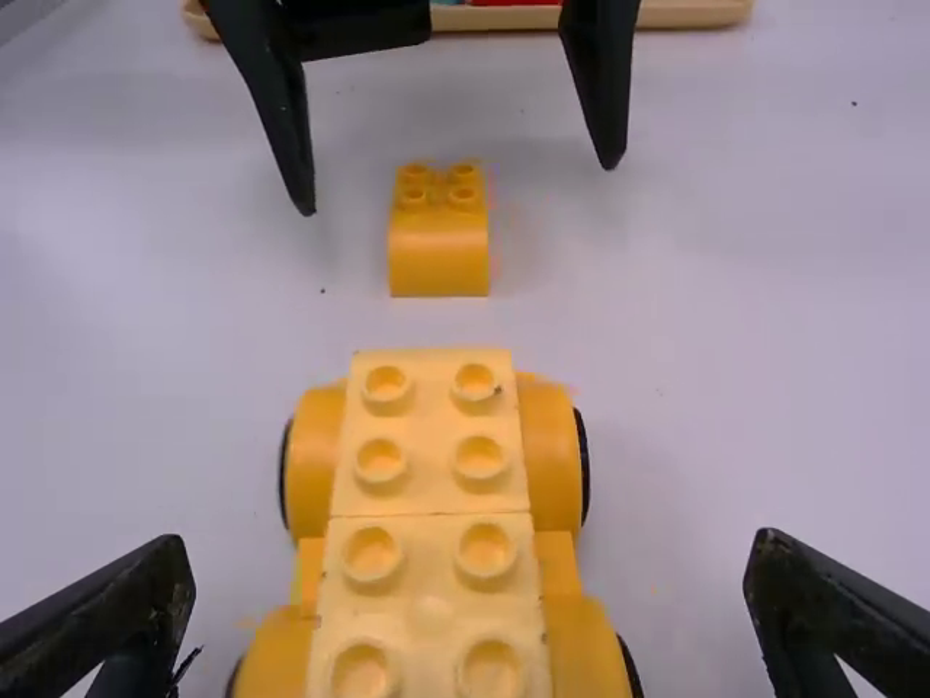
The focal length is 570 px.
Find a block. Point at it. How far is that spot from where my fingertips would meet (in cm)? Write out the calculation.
Where the fingertips would meet: at (470, 564), depth ≈ 9.5 cm
Block: at (439, 243), depth ≈ 17.5 cm
Forward = object depth − fingertip depth = 17.5 − 9.5 = 8.0 cm
Right of the fingertips ≈ -0.9 cm
Down from the fingertips ≈ -6.9 cm
Straight-line distance = √(forward² + right² + down²) = √(8.0² + (-0.9)² + (-6.9)²) = 10.6 cm
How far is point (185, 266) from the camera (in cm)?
19.6
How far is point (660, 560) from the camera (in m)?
0.121
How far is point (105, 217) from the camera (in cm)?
22.0
